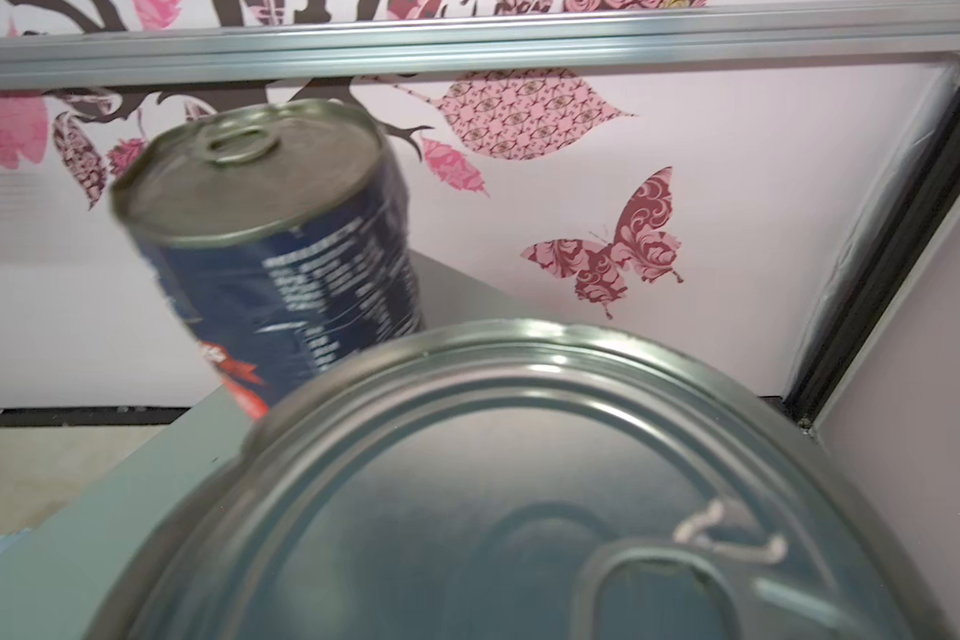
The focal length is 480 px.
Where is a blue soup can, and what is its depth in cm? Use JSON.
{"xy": [259, 201], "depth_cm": 12.7}
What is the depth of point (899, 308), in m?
0.496
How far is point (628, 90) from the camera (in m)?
0.415
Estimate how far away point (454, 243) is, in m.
0.519
